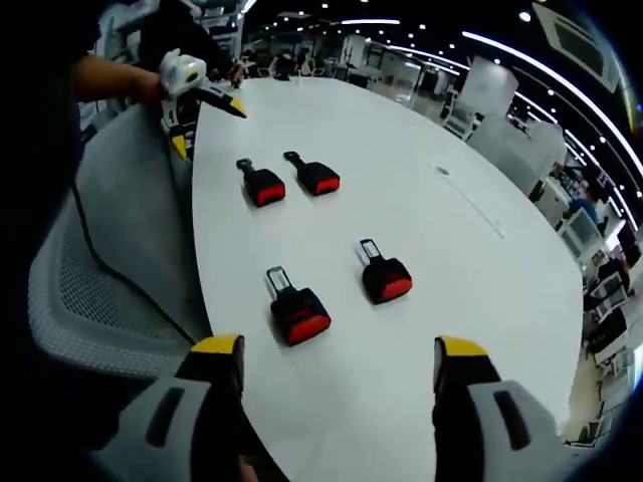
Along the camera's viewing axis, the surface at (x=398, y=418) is 6.1 in out.
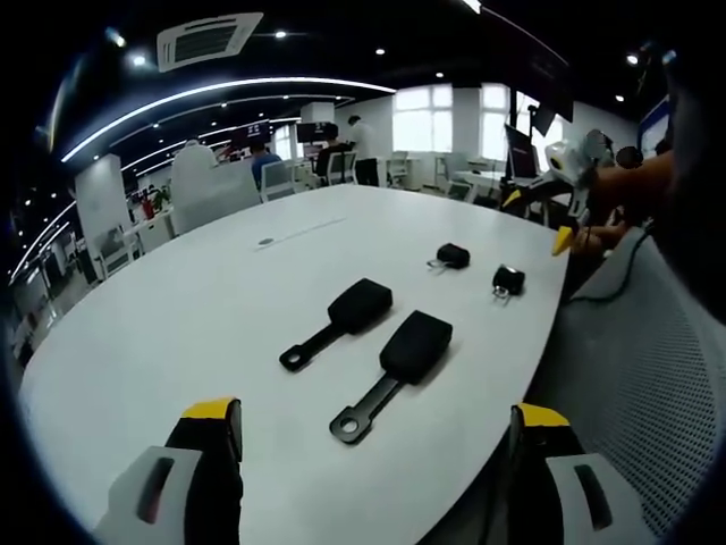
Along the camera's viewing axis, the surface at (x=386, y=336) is 10.8 in out.
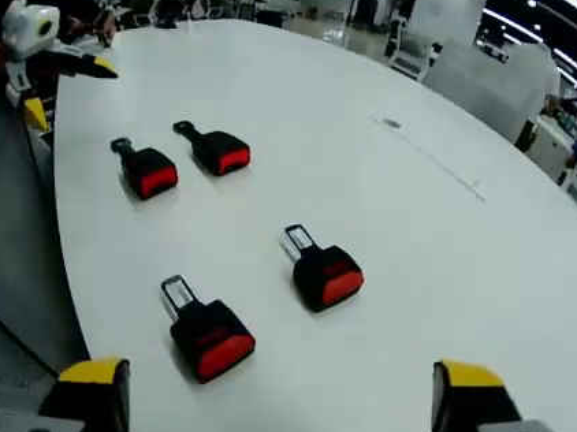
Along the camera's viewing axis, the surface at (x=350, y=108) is 23.0 in out.
